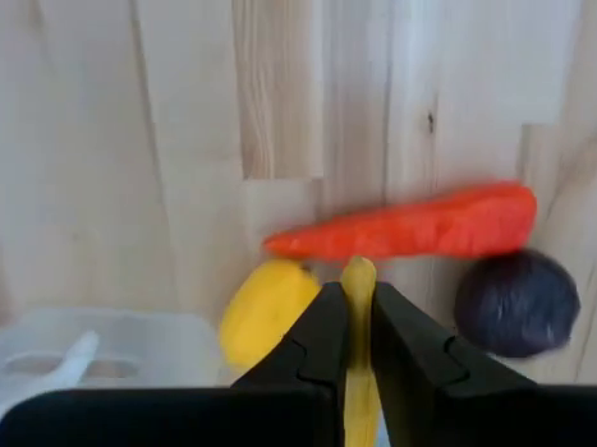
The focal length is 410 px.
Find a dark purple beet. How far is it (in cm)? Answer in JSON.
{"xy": [518, 298], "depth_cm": 20.8}
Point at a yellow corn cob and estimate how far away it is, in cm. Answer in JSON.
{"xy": [358, 279], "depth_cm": 9.9}
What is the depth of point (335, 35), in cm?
20.2
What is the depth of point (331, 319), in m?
0.082
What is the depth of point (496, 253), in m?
0.225
